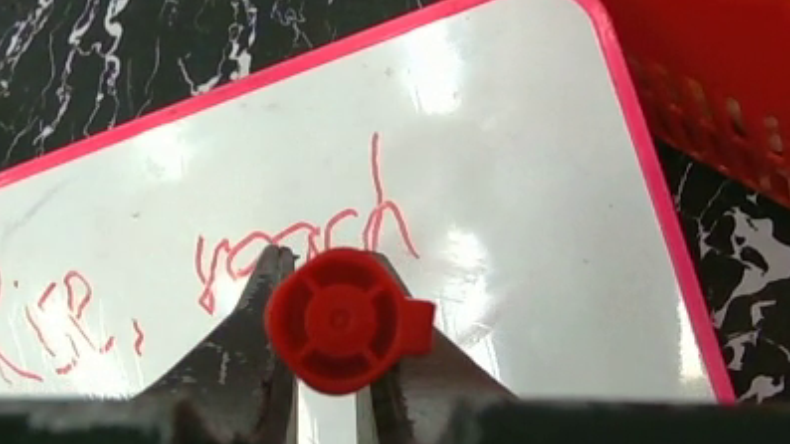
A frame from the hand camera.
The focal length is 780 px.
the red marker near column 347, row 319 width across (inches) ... 0.7
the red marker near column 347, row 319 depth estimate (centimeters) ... 9.1
